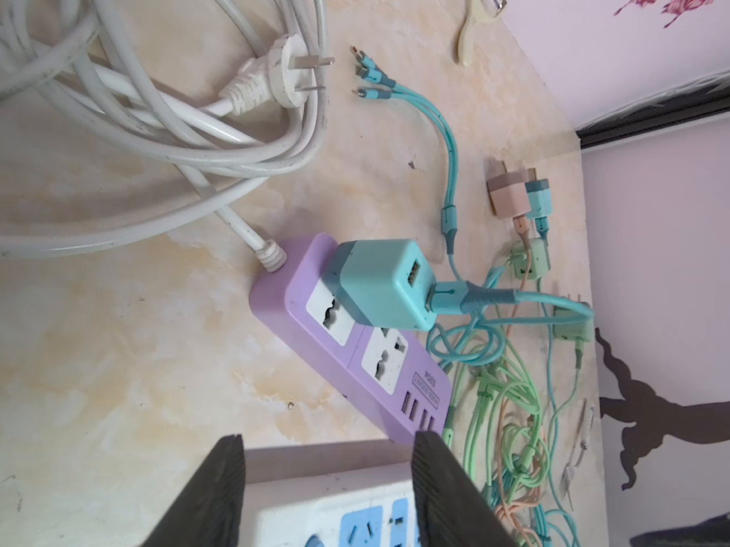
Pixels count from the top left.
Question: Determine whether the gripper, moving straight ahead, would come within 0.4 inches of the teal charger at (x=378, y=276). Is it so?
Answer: No

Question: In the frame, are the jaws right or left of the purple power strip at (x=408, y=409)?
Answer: left

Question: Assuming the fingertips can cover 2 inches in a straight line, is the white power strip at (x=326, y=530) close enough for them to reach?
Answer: No

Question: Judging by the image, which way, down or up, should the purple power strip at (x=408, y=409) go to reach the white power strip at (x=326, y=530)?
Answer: down

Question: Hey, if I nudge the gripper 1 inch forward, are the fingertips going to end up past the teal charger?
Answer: No

